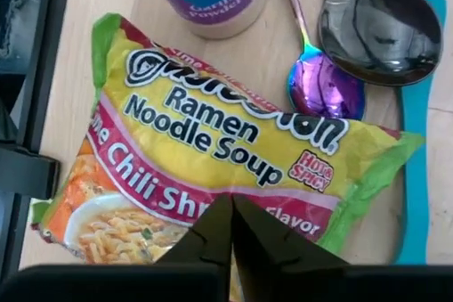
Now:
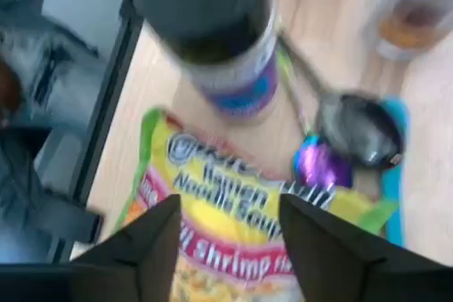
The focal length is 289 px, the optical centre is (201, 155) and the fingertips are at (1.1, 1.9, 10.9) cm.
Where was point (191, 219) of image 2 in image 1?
[153, 160]
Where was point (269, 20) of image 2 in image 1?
out of view
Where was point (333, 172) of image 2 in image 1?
[339, 94]
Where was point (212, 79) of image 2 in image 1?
out of view
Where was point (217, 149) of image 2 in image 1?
[193, 71]
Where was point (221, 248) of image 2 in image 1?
[195, 196]
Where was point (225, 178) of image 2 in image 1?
[201, 107]
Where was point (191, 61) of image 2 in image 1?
out of view
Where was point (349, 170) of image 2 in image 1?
[360, 90]
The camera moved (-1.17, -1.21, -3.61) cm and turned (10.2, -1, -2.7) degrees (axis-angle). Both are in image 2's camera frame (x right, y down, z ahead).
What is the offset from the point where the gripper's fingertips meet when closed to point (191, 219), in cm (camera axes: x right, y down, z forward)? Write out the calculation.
Match in image 1: (153, 160)
Lens distortion: small
Corrected for the turn = (153, 160) rotated by (-10.2, 1, 2.7) degrees = (156, 210)
Disparity in x = 156 − 191 = -35 px
Pixels from centre = 156 − 201 = -45 px
Depth = (focal length × move right − pixels from centre × move ahead) ÷ disparity = (289 × (-1.17) − (-45) × (-3.61)) ÷ (-35) = (-338.13 − 162.45) ÷ (-35) = -500.58 ÷ (-35) = 14.3 cm
Right of the camera = (x − centre x) × depth ÷ focal length = (191 − 201) × 14.3 ÷ 289 = -0.5 cm
Down from the camera = (y − centre y) × depth ÷ focal length = (219 − 155) × 14.3 ÷ 289 = 3.2 cm
Offset = (right, down, depth) − fingertips = (-0.5, 3.2, 14.3) − (1.1, 1.9, 10.9) = (-1.6, 1.3, 3.4) cm
If I closed now, would that point be between the fingertips? no
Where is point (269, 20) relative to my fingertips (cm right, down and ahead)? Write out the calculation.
Match in image 1: out of view, so can't triangulate
Depth by eye ≈ 10.0 cm
Right of the camera = (x − centre x) × depth ÷ focal length = (269 − 201) × 10.0 ÷ 289 = 2.4 cm
Down from the camera = (y − centre y) × depth ÷ focal length = (20 − 155) × 10.0 ÷ 289 = -4.7 cm
Offset = (right, down, depth) − fingertips = (2.4, -4.7, 10.0) − (1.1, 1.9, 10.9) = (1.3, -6.6, -0.9) cm
If I closed now, would that point be between the fingertips? no
